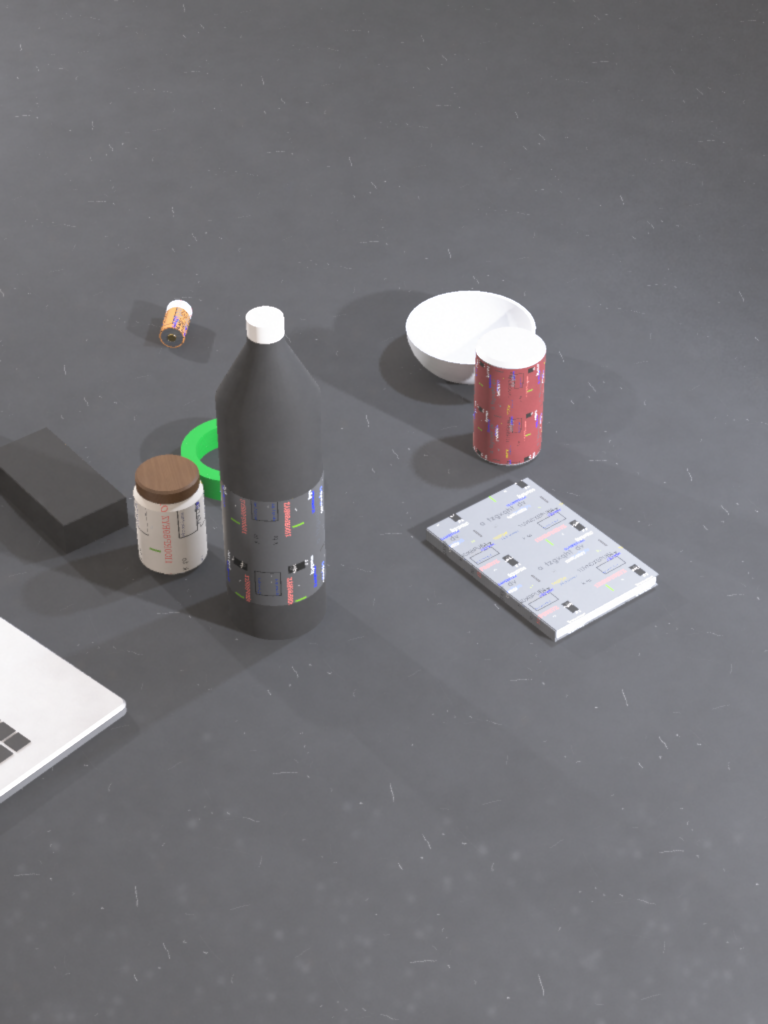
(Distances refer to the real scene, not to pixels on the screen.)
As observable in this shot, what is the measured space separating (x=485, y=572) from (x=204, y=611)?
254 millimetres

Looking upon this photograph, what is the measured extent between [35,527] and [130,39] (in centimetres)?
98.2

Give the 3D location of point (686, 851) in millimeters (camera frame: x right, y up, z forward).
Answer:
(239, -269, 1783)

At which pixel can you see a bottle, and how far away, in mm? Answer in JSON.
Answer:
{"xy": [272, 485], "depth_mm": 1871}

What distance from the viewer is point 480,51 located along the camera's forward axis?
2839mm

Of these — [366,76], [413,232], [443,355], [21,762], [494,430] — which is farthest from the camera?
[366,76]

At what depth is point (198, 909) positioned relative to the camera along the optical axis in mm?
1738

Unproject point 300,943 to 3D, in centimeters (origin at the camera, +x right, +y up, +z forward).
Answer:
(-6.3, -32.8, 171.2)

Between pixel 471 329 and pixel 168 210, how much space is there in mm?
423

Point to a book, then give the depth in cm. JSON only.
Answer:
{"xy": [541, 558], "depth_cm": 204.5}

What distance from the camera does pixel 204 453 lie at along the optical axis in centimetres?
218.7

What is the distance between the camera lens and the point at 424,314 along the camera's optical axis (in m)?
2.31

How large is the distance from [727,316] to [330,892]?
0.89 meters

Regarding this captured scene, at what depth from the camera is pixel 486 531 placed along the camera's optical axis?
207.5cm

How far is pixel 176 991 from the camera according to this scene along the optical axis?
1.68 m

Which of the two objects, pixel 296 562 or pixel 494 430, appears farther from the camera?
pixel 494 430

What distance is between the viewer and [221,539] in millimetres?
2088

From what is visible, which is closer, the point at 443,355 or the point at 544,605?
the point at 544,605

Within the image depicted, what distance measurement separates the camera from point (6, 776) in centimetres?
183.4
